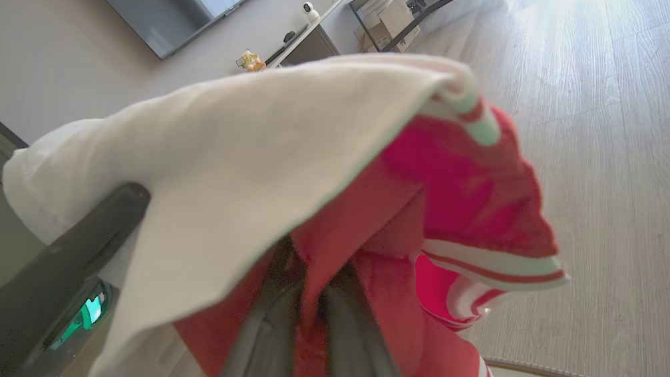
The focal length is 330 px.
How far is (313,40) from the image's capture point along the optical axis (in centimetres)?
201.8

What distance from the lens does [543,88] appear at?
38.00 inches

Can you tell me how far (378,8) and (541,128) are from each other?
1.55m

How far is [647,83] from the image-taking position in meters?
0.75

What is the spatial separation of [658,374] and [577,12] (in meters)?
1.17

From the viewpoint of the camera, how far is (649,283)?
1.627 ft

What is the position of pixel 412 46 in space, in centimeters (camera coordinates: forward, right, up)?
(209.3, 48.6, 89.0)

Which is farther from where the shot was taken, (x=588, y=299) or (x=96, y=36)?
(x=96, y=36)

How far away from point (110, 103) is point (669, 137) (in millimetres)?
1894

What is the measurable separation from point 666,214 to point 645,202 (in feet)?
0.12

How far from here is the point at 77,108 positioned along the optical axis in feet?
4.53

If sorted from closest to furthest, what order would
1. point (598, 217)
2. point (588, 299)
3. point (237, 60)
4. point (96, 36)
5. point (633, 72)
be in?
point (588, 299) → point (598, 217) → point (633, 72) → point (96, 36) → point (237, 60)

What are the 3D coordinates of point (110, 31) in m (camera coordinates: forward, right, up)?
(1.506, -1.106, 0.772)

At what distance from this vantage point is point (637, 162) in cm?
63.4

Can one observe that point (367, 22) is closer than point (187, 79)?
No

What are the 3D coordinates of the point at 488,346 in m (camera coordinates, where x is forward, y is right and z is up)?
(0.579, 0.253, -0.261)

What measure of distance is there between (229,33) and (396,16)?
40.95 inches

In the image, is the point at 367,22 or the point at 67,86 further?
the point at 367,22

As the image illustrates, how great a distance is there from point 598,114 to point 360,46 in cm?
163.0

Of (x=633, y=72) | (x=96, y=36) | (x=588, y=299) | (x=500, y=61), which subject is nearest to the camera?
(x=588, y=299)

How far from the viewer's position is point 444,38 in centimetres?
183.0

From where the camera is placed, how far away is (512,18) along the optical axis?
143.2 cm

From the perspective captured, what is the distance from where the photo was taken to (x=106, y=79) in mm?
1469
